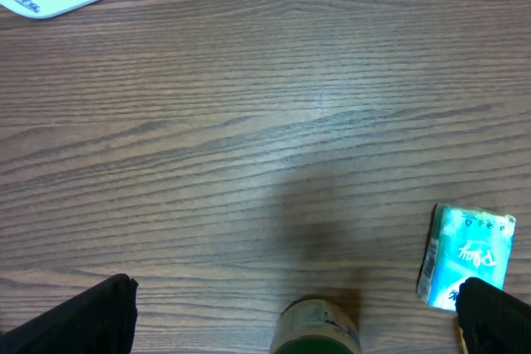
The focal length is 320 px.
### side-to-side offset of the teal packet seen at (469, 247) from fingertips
right by 11.4 cm

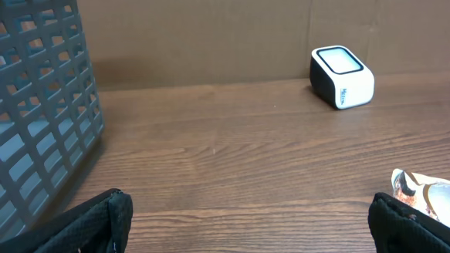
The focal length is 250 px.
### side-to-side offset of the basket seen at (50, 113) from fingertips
left by 21.1 cm

